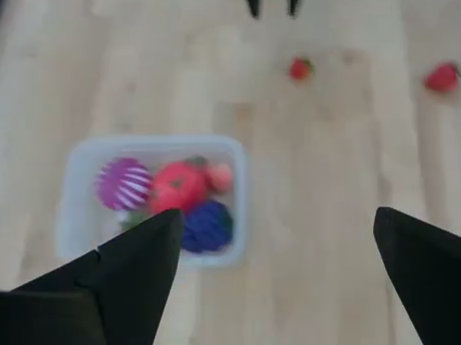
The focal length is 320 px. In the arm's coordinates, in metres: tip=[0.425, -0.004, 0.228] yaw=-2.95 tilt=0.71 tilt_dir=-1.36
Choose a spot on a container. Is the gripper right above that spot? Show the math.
Container: pixel (84, 218)
Where the gripper would land: (267, 267)
Error right in the picture ≈ -0.178 m
Error up in the picture ≈ 0.044 m
Picture right, in the arm's axes = (cos(yaw), sin(yaw)) = (cos(-2.95), sin(-2.95)) = (-0.982, -0.190)
Picture up, in the arm's axes = (-sin(yaw), cos(yaw)) = (0.190, -0.982)
Move = error right × picture right + error up × picture up = -0.178 × (-0.982, -0.190) + 0.044 × (0.190, -0.982) = (0.183, -0.009) m
Goal = tip + move = (0.425, -0.004) + (0.183, -0.009) = (0.608, -0.013) m
Distance to move = √(0.183² + (-0.009)²) = 0.183 m
Lined up (within 0.02 m)? 0.183 ≥ 0.02, so no
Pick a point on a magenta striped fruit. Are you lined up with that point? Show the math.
Magenta striped fruit: pixel (124, 179)
Where the gripper would land: (267, 267)
Error right in the picture ≈ -0.138 m
Error up in the picture ≈ 0.080 m
Picture right, in the arm's axes = (cos(yaw), sin(yaw)) = (cos(-2.95), sin(-2.95)) = (-0.982, -0.190)
Picture up, in the arm's axes = (-sin(yaw), cos(yaw)) = (0.190, -0.982)
Move = error right × picture right + error up × picture up = -0.138 × (-0.982, -0.190) + 0.080 × (0.190, -0.982) = (0.151, -0.052) m
Goal = tip + move = (0.425, -0.004) + (0.151, -0.052) = (0.576, -0.056) m
Distance to move = √(0.151² + (-0.052)²) = 0.160 m
Lined up (within 0.02 m)? 0.160 ≥ 0.02, so no
